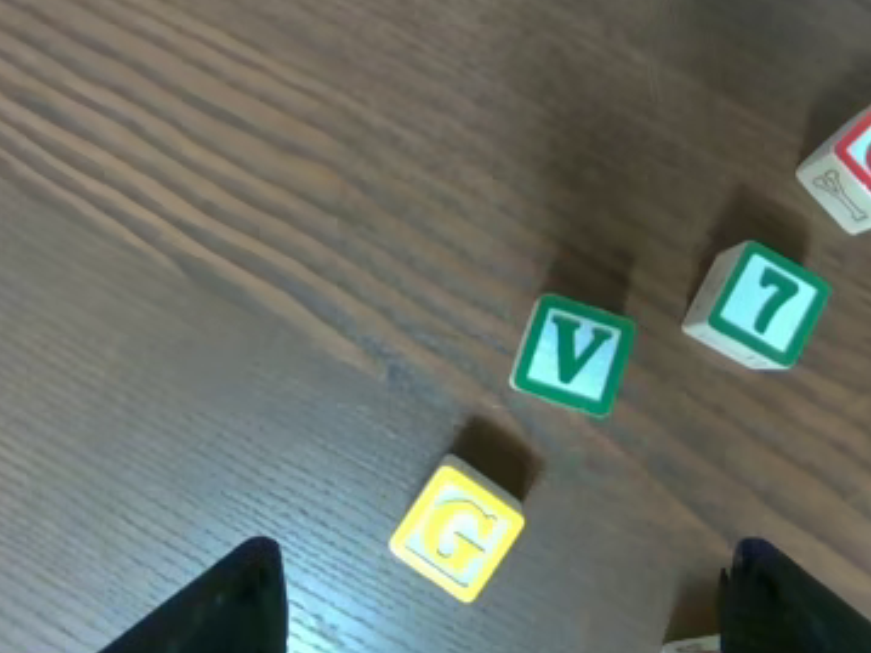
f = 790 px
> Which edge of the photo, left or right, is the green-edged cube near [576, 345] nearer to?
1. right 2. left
1. right
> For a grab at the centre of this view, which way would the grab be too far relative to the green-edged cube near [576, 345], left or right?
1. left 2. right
1. left
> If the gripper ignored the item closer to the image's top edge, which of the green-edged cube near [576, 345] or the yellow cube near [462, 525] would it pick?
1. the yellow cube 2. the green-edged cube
1. the yellow cube
